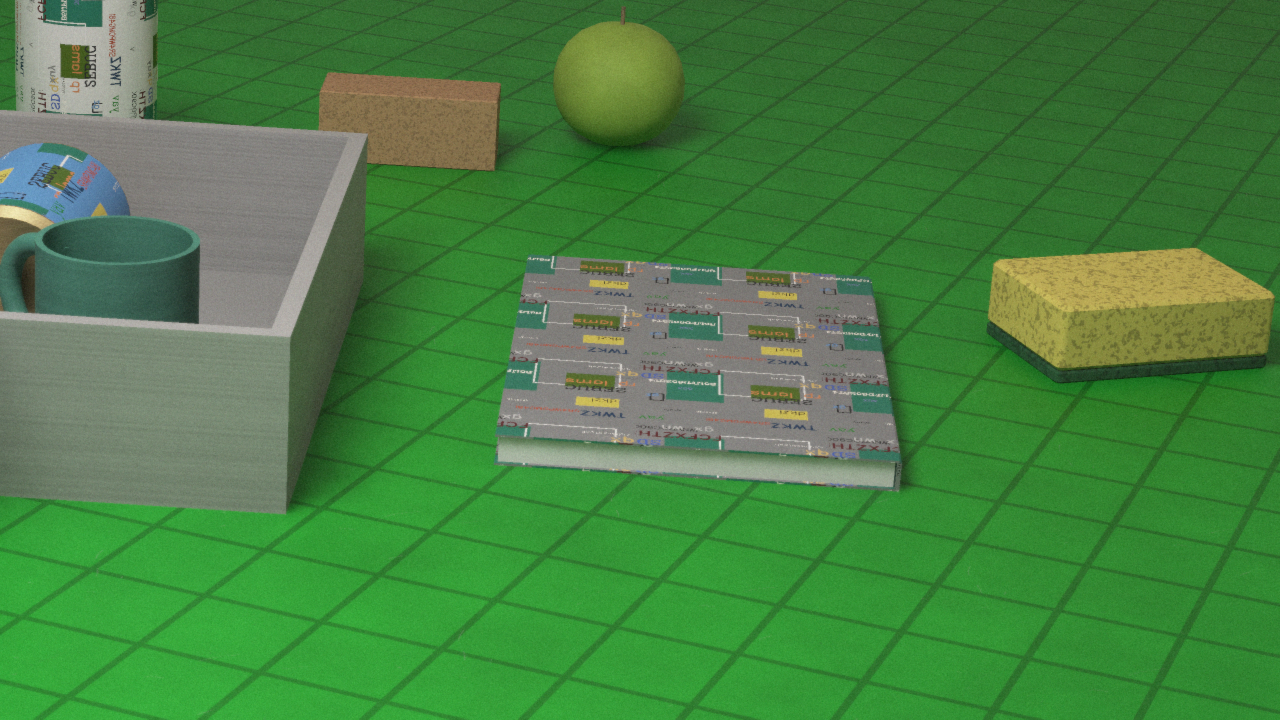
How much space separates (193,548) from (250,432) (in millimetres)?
55

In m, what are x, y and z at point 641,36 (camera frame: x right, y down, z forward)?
(0.001, -0.184, 1.719)

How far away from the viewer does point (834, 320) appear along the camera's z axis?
143.1 centimetres

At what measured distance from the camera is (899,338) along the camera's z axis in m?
1.455

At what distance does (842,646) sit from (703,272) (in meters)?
0.400

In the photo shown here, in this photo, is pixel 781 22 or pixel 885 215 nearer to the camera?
pixel 885 215

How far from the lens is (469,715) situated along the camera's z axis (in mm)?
1047

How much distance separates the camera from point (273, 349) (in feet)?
3.874

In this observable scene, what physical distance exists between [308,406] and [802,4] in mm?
936

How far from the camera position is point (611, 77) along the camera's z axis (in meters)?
1.705

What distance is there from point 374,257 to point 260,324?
0.128m

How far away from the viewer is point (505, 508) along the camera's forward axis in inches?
48.19

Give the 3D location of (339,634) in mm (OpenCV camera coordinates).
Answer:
(-110, 100, 1102)

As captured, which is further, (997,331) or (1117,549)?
(997,331)

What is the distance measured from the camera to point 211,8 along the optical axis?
2002 millimetres

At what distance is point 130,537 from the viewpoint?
3.848 ft

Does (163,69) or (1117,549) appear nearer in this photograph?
(1117,549)
